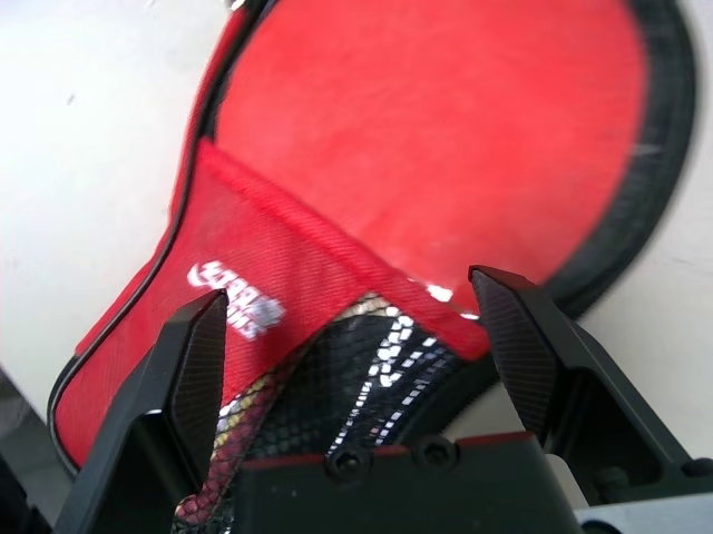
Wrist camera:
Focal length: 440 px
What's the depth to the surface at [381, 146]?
16.8 cm
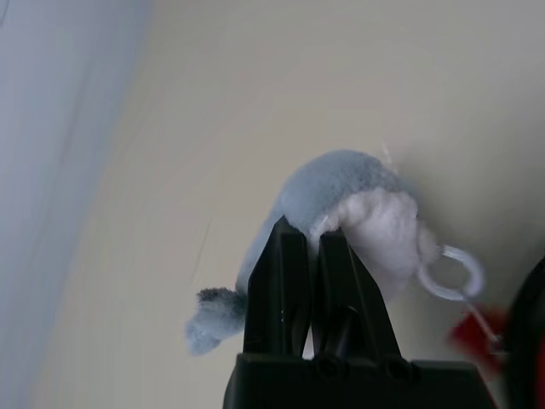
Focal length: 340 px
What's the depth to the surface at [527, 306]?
15.8 cm
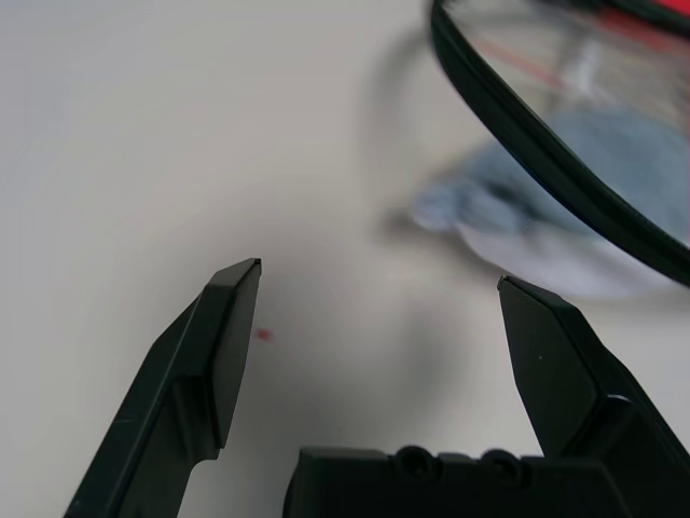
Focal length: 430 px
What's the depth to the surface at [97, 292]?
18.1 cm
